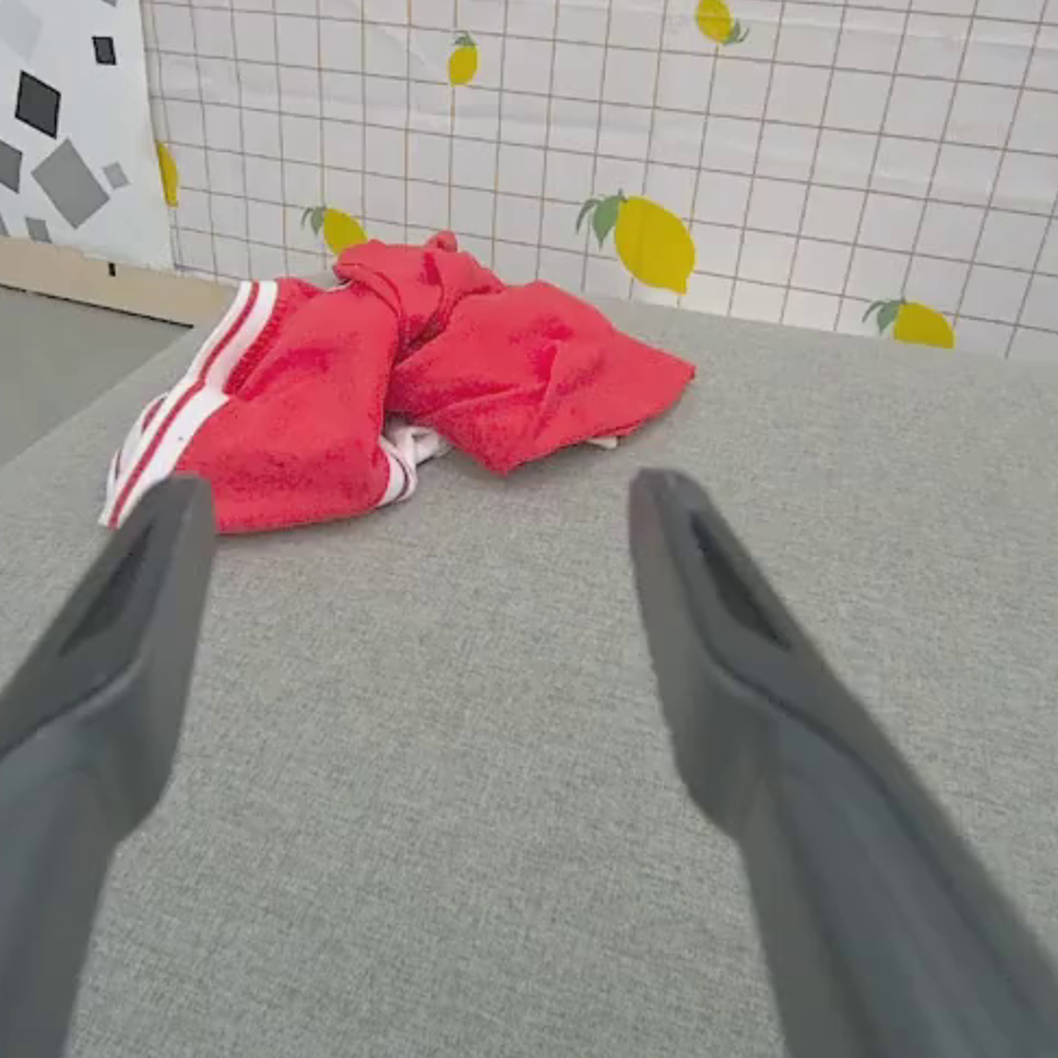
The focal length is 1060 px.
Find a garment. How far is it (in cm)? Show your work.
Pixel: (399, 364)
Edges: (124, 443), (601, 314)
Span in pixels = sqrt((601 - 124)^2 + (443 - 314)^2) = 494 px
True span ≈ 19.2 cm
Distance from the camera = focal length * true span / span in pixels = 1060 * 19.2 / 494 = 41.2 cm
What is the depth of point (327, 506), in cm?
36.1
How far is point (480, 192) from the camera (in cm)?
108.3
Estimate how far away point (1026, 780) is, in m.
0.268
